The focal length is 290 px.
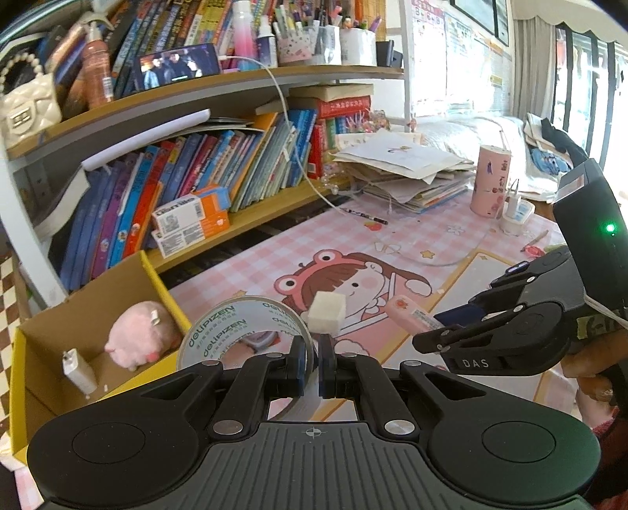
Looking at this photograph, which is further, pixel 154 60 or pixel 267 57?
pixel 267 57

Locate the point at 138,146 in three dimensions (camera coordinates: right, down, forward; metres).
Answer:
(-0.256, -0.181, 0.339)

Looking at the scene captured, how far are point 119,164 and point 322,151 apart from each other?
0.49 meters

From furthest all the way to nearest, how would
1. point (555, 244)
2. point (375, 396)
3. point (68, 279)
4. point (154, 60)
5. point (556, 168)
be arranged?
point (556, 168)
point (555, 244)
point (68, 279)
point (154, 60)
point (375, 396)

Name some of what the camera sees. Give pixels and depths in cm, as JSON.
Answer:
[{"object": "pink plush pig", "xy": [137, 336], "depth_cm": 29.2}, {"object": "pink cylindrical tumbler", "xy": [490, 181], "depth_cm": 55.8}, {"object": "white charger plug", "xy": [78, 367], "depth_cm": 27.8}]

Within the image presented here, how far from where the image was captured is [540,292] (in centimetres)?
14.9

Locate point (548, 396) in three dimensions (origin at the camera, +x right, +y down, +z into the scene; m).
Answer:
(0.289, 0.154, 0.250)

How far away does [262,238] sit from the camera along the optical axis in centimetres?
63.4

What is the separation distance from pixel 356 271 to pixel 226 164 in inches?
13.28

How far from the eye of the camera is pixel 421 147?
0.70 metres

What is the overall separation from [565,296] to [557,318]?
23 mm

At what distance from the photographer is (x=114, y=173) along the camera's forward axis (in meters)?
0.41

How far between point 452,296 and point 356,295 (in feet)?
0.49

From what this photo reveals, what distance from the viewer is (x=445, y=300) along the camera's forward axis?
40.8 centimetres

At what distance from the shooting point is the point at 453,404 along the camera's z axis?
0.06m

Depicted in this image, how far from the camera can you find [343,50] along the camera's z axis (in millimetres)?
522

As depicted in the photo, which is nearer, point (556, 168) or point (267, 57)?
point (267, 57)

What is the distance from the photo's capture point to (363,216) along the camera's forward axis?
2.087ft
